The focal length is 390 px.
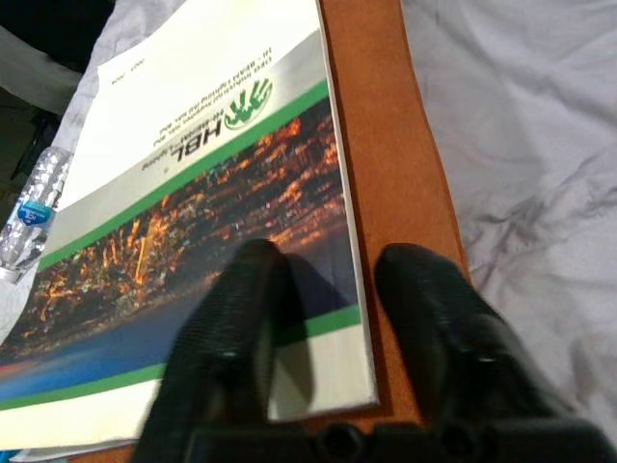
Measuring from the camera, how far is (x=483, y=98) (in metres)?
0.218

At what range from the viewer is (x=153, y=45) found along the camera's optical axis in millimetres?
252

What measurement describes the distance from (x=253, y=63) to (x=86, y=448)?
15.5 centimetres

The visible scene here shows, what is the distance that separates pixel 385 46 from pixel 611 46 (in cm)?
12.0

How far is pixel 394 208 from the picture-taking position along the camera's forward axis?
0.378 ft

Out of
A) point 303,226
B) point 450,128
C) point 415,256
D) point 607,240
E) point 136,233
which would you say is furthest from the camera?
point 450,128

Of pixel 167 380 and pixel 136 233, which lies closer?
pixel 167 380

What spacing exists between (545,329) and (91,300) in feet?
0.559

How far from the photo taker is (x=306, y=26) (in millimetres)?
155

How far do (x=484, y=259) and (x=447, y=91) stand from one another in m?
0.120

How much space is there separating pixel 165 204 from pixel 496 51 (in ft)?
0.670

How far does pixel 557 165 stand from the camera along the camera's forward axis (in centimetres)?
17.7

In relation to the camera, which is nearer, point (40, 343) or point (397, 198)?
point (397, 198)

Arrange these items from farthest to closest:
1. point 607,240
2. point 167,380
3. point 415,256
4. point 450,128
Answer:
point 450,128, point 607,240, point 415,256, point 167,380

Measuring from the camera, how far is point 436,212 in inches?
4.99

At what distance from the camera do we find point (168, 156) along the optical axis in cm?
17.5

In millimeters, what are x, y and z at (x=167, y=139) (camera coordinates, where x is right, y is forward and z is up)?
(-66, 183, 41)

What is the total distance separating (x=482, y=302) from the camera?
0.072 meters

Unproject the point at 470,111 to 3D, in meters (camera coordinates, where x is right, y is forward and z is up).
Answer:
(0.092, 0.220, 0.065)

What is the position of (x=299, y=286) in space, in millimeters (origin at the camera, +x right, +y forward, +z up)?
(-2, 102, -16)

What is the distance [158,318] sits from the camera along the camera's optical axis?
4.99 inches

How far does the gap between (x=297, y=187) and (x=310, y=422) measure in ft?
0.207
